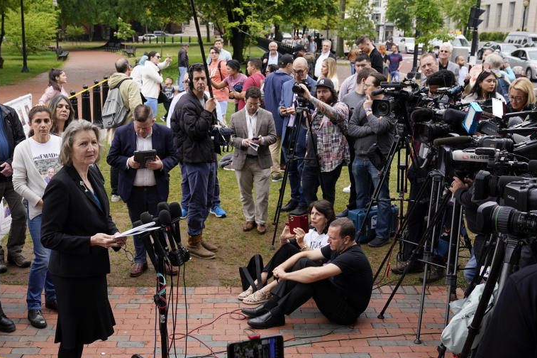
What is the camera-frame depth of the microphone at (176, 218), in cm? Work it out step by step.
Edge pixels: (174, 201), (179, 243)
Actual size parallel to the image plane ≈ 29.7 cm
Apparent size = √((179 − 174)² + (243 − 201)²) = 42 px
Focal length ≈ 610 px
Distance from the camera = focal length × actual size ÷ apparent size = 610 × 29.7 ÷ 42 = 431.4 cm
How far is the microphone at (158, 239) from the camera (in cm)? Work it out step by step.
Edge pixels: (160, 211), (155, 262)
Actual size parallel to the image plane ≈ 35.3 cm
Apparent size = √((160 − 155)² + (262 − 211)²) = 51 px
Distance from the camera = focal length × actual size ÷ apparent size = 610 × 35.3 ÷ 51 = 422.2 cm
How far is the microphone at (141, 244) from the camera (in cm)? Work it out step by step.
Edge pixels: (148, 220), (133, 273)
Actual size parallel to the image plane ≈ 38.3 cm
Apparent size = √((148 − 133)² + (273 − 220)²) = 55 px
Distance from the camera = focal length × actual size ÷ apparent size = 610 × 38.3 ÷ 55 = 424.8 cm
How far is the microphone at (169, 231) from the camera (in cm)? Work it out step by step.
Edge pixels: (162, 210), (176, 247)
Actual size parallel to the image plane ≈ 26.9 cm
Apparent size = √((176 − 162)² + (247 − 210)²) = 40 px
Distance from the camera = focal length × actual size ÷ apparent size = 610 × 26.9 ÷ 40 = 410.2 cm
